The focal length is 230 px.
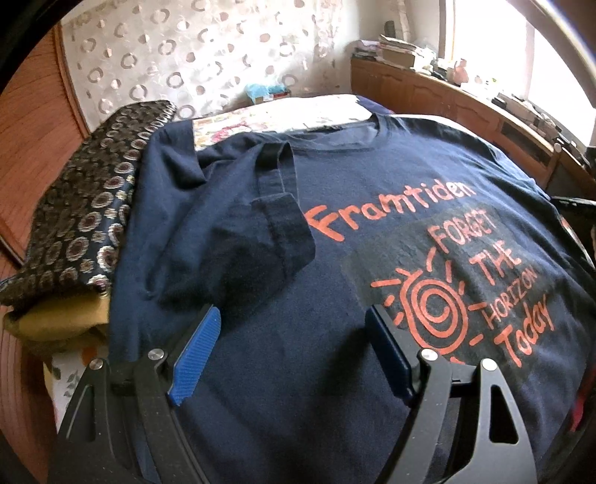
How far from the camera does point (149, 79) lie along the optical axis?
1.14m

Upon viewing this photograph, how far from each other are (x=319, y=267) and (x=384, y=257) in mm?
46

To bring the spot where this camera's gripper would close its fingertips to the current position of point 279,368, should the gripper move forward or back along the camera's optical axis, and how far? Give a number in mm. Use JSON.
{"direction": "back", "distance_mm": 23}

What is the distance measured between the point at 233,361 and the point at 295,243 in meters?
0.07

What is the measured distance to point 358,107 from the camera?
1.09 metres

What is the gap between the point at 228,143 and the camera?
0.755ft

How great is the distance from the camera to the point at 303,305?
129 mm

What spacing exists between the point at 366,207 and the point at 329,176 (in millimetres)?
51

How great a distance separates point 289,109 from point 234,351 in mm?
1289

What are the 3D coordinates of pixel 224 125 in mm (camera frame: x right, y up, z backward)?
(-352, 647, -1018)

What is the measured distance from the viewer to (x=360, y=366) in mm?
107

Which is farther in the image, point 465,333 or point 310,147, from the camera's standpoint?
point 310,147

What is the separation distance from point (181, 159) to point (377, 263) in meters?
0.18

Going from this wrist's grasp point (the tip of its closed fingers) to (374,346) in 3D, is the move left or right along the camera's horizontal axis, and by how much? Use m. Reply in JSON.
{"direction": "right", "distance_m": 0.039}

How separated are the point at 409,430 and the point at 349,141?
0.924 feet

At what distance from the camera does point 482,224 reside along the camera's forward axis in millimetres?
161

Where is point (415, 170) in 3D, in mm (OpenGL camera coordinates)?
(130, 87, -213)

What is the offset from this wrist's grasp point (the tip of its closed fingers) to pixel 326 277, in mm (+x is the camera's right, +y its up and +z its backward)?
(20, 20, -10)

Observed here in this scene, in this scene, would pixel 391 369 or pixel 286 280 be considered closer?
pixel 391 369

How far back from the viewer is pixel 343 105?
110.3cm

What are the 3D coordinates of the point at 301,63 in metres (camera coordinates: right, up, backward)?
(0.072, 1.624, -1.494)

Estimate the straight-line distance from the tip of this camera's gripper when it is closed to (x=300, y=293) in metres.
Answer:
0.01

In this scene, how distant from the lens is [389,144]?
250mm

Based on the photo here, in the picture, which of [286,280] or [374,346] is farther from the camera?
[286,280]

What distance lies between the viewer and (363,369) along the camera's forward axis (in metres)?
0.10

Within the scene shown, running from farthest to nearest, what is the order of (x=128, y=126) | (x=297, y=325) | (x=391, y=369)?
(x=128, y=126) > (x=297, y=325) > (x=391, y=369)

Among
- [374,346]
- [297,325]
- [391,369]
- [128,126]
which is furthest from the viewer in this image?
[128,126]
